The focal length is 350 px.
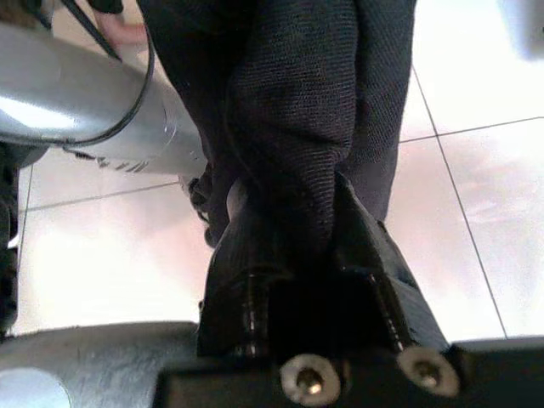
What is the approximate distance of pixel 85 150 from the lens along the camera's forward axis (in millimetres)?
275

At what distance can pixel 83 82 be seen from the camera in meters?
0.25

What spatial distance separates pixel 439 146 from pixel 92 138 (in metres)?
0.82

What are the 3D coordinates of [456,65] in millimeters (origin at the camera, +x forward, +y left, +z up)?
(912, -498, 364)

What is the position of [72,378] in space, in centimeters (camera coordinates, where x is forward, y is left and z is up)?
(17.5, 10.3, -9.2)

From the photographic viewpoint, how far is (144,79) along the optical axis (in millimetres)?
280

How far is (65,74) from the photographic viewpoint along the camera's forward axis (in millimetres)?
238

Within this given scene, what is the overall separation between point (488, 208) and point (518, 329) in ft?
0.86

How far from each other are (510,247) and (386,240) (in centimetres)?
85.2

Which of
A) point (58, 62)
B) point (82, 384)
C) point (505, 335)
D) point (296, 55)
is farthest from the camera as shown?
point (505, 335)

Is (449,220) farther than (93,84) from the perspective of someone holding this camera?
Yes

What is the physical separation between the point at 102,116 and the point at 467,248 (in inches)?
30.62

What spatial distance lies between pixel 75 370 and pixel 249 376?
0.538 feet

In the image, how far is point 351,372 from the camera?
0.06m

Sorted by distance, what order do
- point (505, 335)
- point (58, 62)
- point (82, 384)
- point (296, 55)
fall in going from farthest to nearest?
point (505, 335)
point (58, 62)
point (82, 384)
point (296, 55)

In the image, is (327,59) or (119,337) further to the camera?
(119,337)

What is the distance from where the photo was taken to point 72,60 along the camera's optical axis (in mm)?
243

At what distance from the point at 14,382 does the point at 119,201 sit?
2.729ft

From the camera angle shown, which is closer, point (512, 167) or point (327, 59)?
point (327, 59)

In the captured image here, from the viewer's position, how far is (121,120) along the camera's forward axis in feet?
0.89

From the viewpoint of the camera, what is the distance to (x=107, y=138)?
0.27 m

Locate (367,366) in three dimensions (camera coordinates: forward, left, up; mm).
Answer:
(61, -17, -30)

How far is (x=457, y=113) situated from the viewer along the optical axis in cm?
87.0
